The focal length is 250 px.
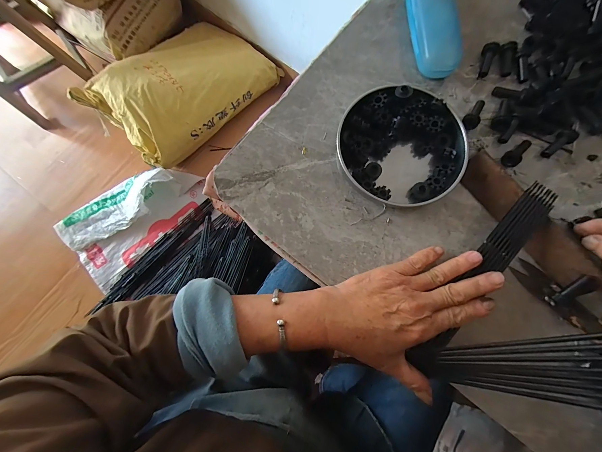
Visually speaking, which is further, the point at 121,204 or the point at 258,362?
the point at 121,204

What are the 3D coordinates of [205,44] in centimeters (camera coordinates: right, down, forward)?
(-41.1, -78.1, 109.5)

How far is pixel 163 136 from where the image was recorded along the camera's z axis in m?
0.996

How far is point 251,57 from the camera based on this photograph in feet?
3.632

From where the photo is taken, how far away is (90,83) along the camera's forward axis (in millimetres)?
1034

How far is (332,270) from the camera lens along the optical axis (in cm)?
27.9

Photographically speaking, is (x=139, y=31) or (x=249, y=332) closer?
(x=249, y=332)

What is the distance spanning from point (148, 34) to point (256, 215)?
1384 millimetres

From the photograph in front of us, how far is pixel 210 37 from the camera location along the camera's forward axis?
1.127m

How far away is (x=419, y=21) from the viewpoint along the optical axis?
0.310m

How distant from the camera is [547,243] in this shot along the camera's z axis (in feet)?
0.885

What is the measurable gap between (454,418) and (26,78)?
210.8cm

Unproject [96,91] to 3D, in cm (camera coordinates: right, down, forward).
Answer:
(-83.1, -54.5, 102.9)

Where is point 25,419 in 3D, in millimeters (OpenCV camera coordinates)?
(-164, 115, 151)

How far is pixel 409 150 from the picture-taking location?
0.320 metres

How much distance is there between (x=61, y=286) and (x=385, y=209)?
1397 mm

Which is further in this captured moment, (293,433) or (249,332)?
(293,433)

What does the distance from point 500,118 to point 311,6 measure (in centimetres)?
78.2

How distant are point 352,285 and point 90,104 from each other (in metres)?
1.277

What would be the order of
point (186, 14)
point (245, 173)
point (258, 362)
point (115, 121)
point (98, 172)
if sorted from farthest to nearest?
point (186, 14) → point (98, 172) → point (115, 121) → point (258, 362) → point (245, 173)

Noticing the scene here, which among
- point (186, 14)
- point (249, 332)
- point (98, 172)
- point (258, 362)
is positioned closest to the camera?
point (249, 332)

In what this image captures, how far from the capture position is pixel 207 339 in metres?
0.217

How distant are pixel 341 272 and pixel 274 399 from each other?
0.808ft
